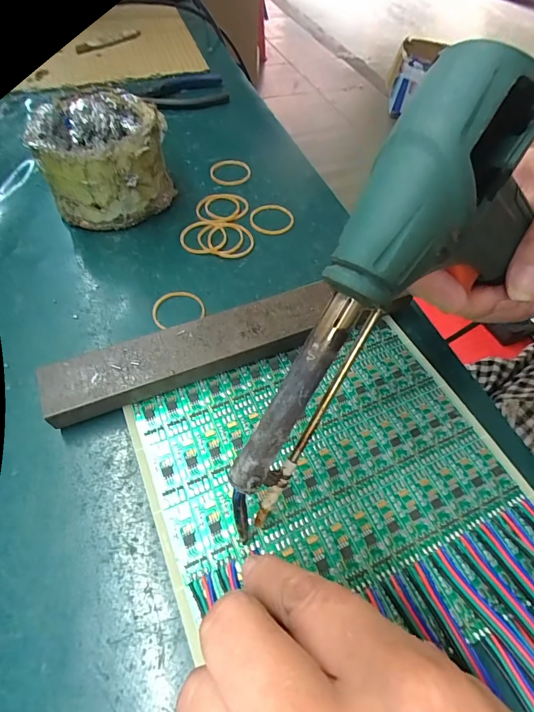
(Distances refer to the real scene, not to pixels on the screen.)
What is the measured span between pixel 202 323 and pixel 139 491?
0.297ft

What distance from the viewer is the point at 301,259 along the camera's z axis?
27.1 cm

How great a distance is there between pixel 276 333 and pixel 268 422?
0.251 ft

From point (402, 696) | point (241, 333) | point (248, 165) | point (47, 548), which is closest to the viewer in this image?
point (402, 696)

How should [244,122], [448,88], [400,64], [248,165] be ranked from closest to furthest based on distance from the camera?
[448,88]
[248,165]
[244,122]
[400,64]

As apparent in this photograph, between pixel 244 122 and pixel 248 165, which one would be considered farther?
pixel 244 122

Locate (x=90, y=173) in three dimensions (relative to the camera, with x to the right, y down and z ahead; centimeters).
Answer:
(-11.1, -11.4, 24.3)

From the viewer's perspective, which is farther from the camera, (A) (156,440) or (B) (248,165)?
(B) (248,165)

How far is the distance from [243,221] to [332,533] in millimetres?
218

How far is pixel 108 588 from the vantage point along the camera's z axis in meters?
0.16

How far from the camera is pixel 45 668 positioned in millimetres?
147

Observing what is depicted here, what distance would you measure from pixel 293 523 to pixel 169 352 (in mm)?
103

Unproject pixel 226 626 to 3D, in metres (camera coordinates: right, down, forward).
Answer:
(-0.011, 0.072, 0.104)

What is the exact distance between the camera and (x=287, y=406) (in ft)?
0.47

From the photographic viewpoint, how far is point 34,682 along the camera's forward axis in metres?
0.14

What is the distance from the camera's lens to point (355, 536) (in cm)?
17.2

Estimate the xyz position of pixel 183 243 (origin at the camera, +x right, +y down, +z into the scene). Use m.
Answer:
(-0.058, -0.079, 0.274)

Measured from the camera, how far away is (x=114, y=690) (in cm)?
14.4

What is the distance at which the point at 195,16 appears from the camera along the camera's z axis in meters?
0.47

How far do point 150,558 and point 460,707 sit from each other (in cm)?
12.6

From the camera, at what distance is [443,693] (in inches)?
3.23

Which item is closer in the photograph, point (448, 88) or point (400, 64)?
point (448, 88)

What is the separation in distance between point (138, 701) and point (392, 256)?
0.595 ft
